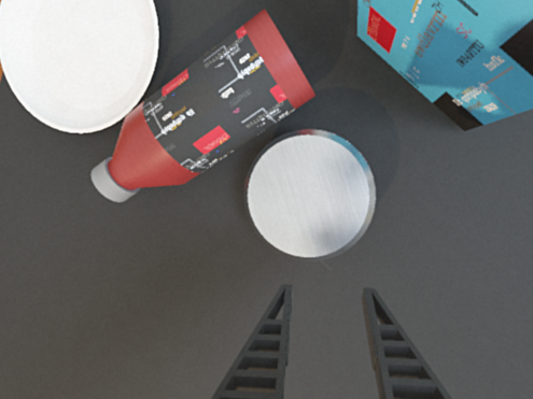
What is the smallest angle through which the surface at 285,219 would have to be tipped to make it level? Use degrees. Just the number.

0

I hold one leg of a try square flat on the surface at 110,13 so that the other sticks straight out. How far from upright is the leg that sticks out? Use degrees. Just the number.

0

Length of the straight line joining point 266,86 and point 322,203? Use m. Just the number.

0.076

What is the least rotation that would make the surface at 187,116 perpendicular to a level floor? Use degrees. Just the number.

80

